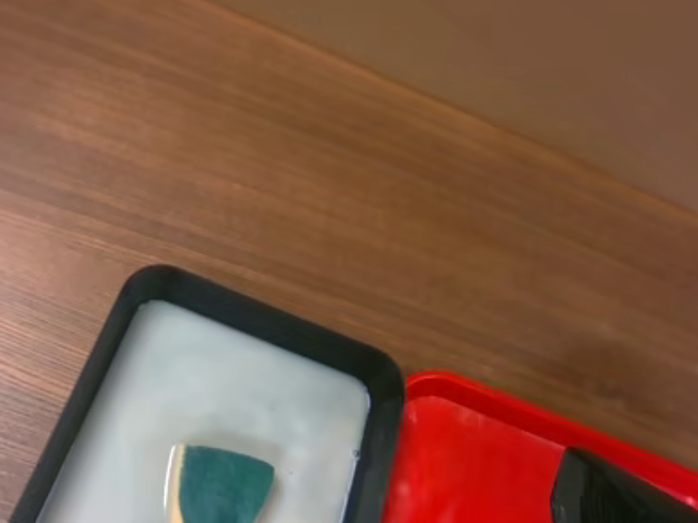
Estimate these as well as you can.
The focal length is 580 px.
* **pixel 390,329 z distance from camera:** 43.4 centimeters
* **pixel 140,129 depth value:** 43.7 centimeters
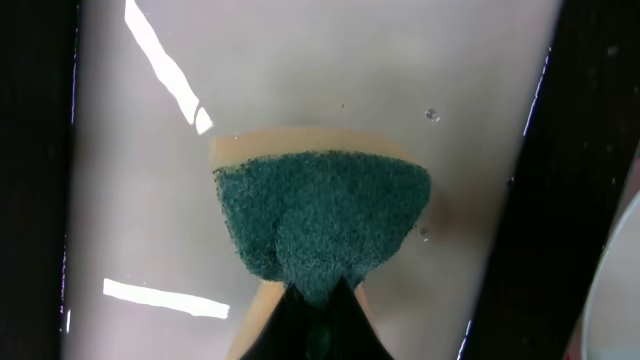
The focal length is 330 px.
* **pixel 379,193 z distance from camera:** 9.1 centimeters
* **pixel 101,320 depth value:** 13.6 centimeters
